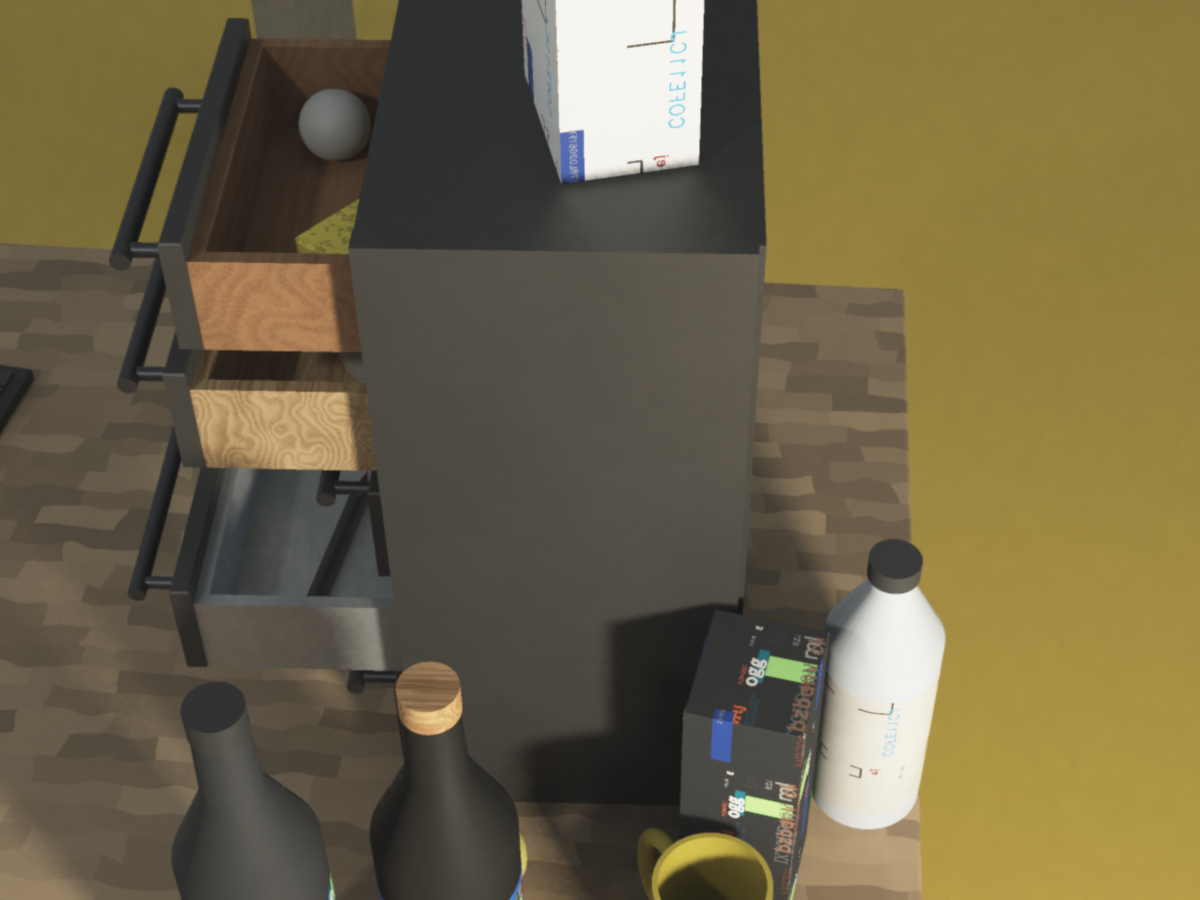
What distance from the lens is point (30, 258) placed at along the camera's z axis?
161.0cm

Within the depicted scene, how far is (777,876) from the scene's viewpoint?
1.111m

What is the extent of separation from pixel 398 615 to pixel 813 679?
23.7 cm

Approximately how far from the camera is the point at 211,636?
1.157 metres

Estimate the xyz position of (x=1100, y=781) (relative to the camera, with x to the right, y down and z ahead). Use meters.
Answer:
(0.546, 0.362, 2.132)

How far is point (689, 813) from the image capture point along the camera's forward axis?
3.579 ft

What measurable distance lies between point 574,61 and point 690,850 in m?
0.444

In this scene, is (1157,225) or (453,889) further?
(1157,225)

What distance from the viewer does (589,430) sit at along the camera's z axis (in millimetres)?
993

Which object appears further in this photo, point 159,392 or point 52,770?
point 159,392

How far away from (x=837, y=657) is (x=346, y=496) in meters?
0.350

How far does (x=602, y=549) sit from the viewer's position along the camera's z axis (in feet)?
3.465

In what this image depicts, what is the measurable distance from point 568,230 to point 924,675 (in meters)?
0.360

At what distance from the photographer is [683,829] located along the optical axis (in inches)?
43.44

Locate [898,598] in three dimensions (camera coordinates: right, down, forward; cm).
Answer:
(16.6, 8.3, 108.8)

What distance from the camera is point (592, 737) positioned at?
117.6 centimetres
